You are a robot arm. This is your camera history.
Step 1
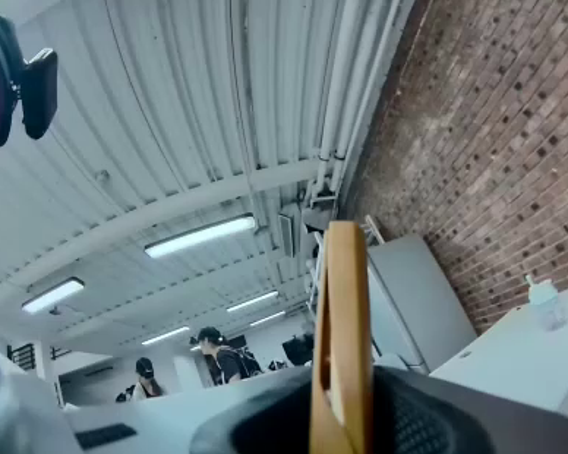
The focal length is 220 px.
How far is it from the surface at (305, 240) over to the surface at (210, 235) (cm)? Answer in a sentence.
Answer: I'd say 152 cm.
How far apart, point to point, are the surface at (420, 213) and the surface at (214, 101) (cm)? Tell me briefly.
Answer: 188 cm
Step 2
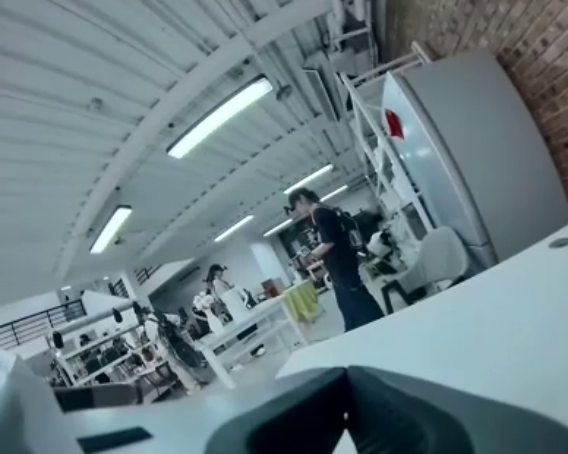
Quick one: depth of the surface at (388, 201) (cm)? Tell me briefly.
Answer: About 273 cm.
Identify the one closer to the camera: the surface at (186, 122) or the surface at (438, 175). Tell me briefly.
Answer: Should be the surface at (438, 175).
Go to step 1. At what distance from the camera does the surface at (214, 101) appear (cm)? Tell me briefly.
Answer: Approximately 176 cm.
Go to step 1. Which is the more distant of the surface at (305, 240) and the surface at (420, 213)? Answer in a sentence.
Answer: It's the surface at (305, 240).
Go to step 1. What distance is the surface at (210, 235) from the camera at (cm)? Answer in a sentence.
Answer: It's 247 cm away.
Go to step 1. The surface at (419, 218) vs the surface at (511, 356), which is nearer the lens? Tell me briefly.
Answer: The surface at (511, 356), by the look of it.
